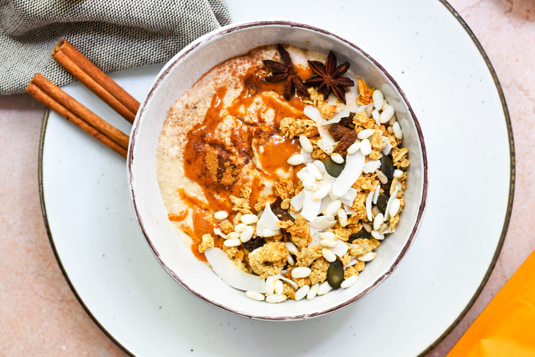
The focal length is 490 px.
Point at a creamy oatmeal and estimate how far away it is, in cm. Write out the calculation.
Pixel: (282, 171)
Endpoints: (229, 60), (342, 287)
Size in pixels = sqrt((342 - 229)^2 + (287 - 60)^2) = 254 px
True size: about 12.7 cm
Distance from the camera = focal length * true size / size in pixels = 490 * 12.7 / 254 = 24.5 cm
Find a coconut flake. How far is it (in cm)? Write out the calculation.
Pixel: (233, 272)
Endpoints: (204, 252), (264, 292)
Size in pixels = sqrt((264 - 204)^2 + (292 - 252)^2) = 72 px
True size: about 3.6 cm
Distance from the camera = focal length * true size / size in pixels = 490 * 3.6 / 72 = 24.5 cm
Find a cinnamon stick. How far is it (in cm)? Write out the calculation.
Pixel: (73, 118)
Endpoints: (28, 86), (125, 154)
Size in pixels = sqrt((125 - 28)^2 + (154 - 86)^2) = 118 px
True size: about 6.2 cm
Distance from the camera = focal length * true size / size in pixels = 490 * 6.2 / 118 = 25.7 cm
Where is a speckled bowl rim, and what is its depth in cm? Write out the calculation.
Pixel: (287, 24)
Endpoints: (165, 67), (390, 273)
Size in pixels = sqrt((390 - 165)^2 + (273 - 67)^2) = 305 px
True size: about 13.8 cm
Distance from the camera = focal length * true size / size in pixels = 490 * 13.8 / 305 = 22.2 cm
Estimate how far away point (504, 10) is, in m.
0.298
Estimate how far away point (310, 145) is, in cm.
24.3
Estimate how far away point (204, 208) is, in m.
0.251
